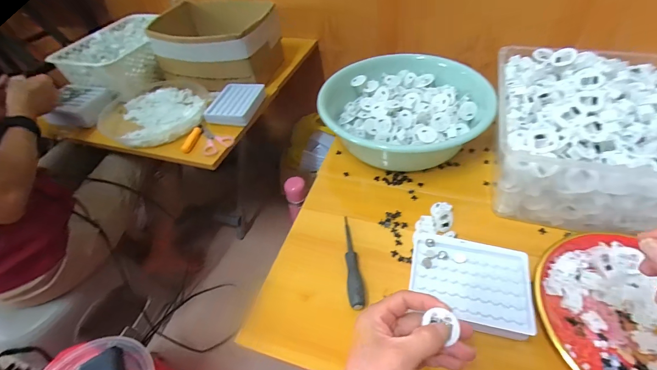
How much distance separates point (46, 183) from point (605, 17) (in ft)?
3.741

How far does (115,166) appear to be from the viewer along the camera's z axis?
0.688 meters

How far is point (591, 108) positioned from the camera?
0.376 metres

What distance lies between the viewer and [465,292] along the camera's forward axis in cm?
35.4

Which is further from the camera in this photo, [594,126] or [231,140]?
[231,140]

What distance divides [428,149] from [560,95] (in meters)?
0.189

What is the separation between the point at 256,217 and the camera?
1086 mm

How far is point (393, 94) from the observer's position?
57.0cm

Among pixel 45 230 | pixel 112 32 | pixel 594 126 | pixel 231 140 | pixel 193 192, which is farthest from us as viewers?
pixel 193 192

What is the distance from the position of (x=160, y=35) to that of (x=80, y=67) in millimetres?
177

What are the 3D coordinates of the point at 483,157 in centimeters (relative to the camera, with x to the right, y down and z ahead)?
(27.1, -4.8, 53.4)

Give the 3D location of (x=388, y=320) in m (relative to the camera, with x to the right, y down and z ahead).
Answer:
(0.058, 0.129, 0.296)

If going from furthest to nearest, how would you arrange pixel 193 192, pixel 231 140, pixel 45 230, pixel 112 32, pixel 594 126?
pixel 193 192 > pixel 112 32 > pixel 231 140 > pixel 45 230 > pixel 594 126

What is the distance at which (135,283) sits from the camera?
763 mm

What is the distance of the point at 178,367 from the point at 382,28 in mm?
973

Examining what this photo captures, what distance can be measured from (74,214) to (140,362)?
0.293 m

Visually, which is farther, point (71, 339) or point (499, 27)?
point (499, 27)

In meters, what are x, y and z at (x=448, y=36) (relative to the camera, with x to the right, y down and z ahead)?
(0.314, -0.387, 0.800)

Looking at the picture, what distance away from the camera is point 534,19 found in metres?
0.724

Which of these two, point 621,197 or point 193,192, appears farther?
point 193,192

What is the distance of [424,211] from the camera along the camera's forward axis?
0.483 metres

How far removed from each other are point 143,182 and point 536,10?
0.997 meters

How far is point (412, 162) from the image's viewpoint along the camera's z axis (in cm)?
52.4
